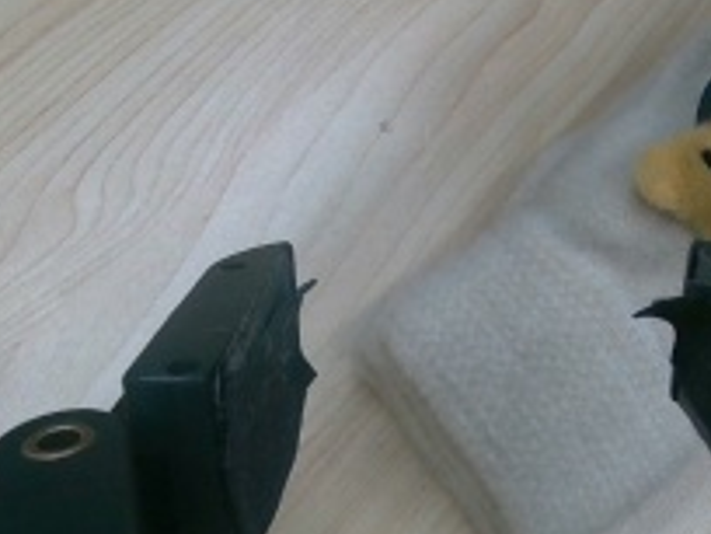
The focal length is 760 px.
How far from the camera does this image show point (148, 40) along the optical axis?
0.252 m

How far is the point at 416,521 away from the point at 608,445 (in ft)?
0.181

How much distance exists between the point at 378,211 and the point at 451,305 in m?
0.061

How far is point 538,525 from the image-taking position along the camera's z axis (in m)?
0.168

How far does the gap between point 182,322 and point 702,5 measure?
0.852 feet

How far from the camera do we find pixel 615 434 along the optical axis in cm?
16.6

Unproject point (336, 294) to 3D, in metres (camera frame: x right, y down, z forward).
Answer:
(-0.005, 0.008, 0.218)

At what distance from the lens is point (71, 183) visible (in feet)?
0.752

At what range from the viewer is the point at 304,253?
0.223 metres

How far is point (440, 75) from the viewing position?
9.95 inches

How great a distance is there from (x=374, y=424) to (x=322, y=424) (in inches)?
0.55

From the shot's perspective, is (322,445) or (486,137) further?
(486,137)

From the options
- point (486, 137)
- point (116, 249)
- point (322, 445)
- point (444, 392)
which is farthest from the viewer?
point (486, 137)

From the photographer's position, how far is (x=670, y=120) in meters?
0.209

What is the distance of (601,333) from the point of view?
0.169 metres

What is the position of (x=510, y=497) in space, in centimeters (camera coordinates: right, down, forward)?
(3.6, 5.3, 16.8)

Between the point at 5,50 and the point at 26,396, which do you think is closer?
the point at 26,396

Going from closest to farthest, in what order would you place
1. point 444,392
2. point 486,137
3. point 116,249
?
point 444,392 → point 116,249 → point 486,137

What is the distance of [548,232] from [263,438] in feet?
0.367

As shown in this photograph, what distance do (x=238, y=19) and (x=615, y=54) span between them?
0.421ft

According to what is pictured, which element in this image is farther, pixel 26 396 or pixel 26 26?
pixel 26 26

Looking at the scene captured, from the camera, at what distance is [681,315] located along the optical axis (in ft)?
0.342

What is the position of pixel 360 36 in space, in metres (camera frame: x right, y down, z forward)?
(0.003, -0.076, 0.258)
